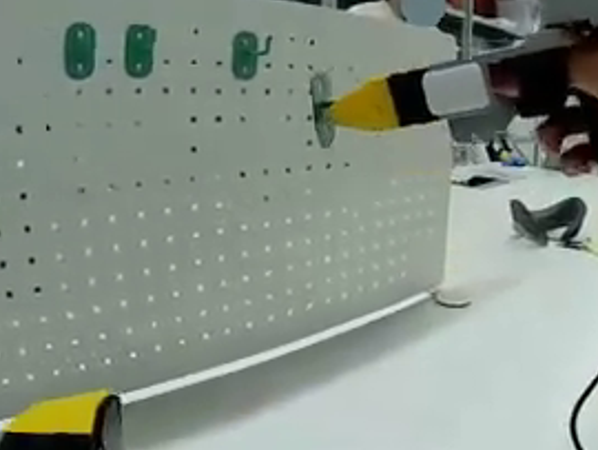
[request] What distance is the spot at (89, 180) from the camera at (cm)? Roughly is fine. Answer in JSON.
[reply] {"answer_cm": 36}
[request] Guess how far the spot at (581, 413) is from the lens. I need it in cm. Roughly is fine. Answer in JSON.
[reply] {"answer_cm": 36}
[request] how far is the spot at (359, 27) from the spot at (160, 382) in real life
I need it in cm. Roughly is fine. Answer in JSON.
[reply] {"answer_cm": 42}
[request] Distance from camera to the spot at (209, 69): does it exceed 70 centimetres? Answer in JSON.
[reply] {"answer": false}
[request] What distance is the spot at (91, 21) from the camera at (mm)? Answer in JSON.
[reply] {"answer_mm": 324}
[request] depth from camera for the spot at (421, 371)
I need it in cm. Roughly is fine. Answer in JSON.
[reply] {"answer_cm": 47}
